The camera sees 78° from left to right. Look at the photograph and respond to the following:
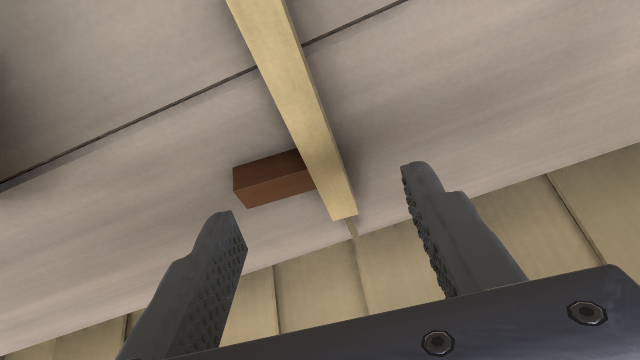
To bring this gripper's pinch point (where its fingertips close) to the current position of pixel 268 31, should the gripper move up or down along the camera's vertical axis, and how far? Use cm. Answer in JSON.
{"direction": "up", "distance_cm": 6.7}

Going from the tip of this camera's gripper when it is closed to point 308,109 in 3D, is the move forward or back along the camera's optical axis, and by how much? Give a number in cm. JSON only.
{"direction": "forward", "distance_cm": 2.6}

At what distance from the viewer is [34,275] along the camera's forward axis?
0.290 metres

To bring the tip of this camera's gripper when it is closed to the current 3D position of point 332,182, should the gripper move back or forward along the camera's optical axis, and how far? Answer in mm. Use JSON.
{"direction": "forward", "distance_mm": 73}

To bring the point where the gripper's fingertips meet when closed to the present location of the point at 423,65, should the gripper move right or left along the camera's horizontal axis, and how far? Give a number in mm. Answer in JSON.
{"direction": "right", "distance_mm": 51}

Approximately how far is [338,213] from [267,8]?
145 mm

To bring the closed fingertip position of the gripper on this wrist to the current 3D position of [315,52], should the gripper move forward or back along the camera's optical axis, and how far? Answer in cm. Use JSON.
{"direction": "forward", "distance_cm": 2.4}

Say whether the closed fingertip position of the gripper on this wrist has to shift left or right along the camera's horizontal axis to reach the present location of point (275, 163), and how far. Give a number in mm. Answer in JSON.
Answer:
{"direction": "left", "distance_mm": 25}

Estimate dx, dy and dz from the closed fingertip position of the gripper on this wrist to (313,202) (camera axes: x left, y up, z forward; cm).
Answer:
(0.5, -0.4, 11.8)

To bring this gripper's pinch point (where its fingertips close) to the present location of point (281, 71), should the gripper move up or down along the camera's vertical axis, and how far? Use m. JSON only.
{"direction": "up", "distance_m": 0.056}

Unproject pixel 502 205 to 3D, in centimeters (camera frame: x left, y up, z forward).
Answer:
(-15.1, -2.1, 32.7)

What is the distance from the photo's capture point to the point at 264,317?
346mm

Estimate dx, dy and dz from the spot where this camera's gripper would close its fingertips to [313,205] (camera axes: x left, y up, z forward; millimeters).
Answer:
(5, -6, 121)

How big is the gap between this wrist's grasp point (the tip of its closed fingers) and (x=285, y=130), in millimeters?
74

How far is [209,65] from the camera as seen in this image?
176 mm

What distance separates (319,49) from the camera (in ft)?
0.588

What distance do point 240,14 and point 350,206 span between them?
5.61 inches

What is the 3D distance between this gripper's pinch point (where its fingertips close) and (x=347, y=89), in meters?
0.074

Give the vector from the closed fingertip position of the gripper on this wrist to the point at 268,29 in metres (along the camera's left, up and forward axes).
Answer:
(0.019, 0.068, -0.008)
